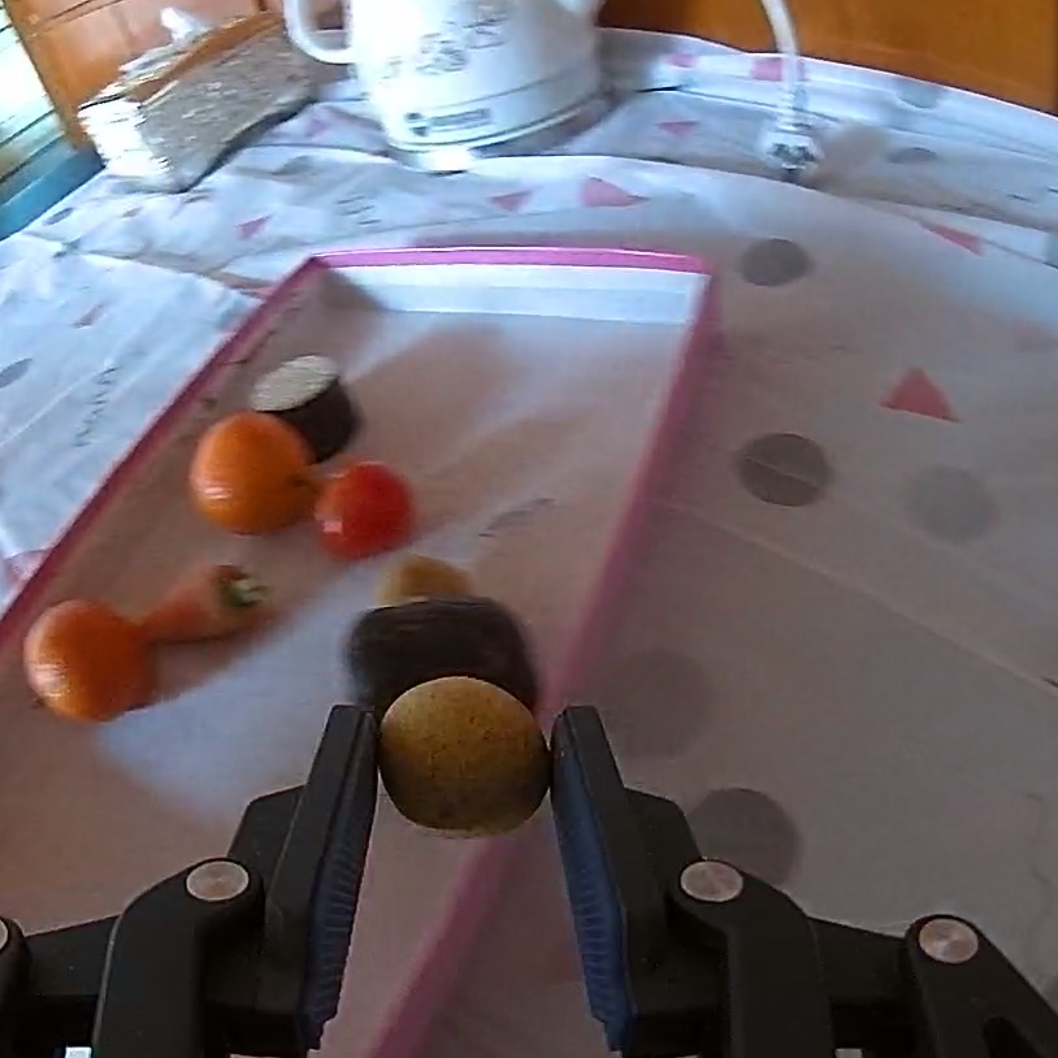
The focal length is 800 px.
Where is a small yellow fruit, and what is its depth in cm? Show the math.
Location: (424, 579)
Edges: (384, 580), (464, 572)
Size in the image = sqrt((464 - 384)**2 + (580 - 572)**2) = 80 px
True size ~ 2.2 cm
Depth = focal length * true size / size in the image = 800 * 2.2 / 80 = 22.0 cm
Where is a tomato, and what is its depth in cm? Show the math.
Location: (365, 510)
Edges: (315, 522), (413, 498)
Size in the image = sqrt((413 - 315)**2 + (522 - 498)**2) = 101 px
True size ~ 3.1 cm
Depth = focal length * true size / size in the image = 800 * 3.1 / 101 = 24.6 cm
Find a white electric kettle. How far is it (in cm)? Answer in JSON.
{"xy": [467, 26], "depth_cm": 38.6}
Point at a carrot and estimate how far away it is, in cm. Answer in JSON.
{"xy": [203, 605], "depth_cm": 23.6}
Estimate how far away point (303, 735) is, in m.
0.22
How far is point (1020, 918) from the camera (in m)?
0.14
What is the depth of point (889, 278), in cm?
28.2
